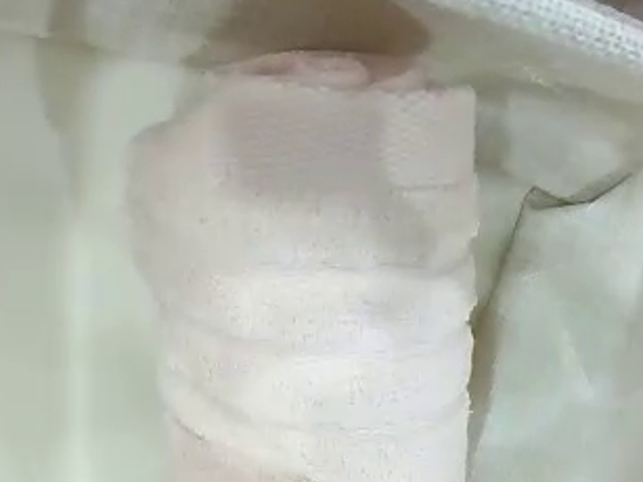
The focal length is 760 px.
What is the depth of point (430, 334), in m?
0.16
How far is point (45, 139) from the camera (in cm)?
17.8
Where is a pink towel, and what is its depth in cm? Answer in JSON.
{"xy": [313, 445], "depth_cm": 16.2}
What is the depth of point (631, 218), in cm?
21.3
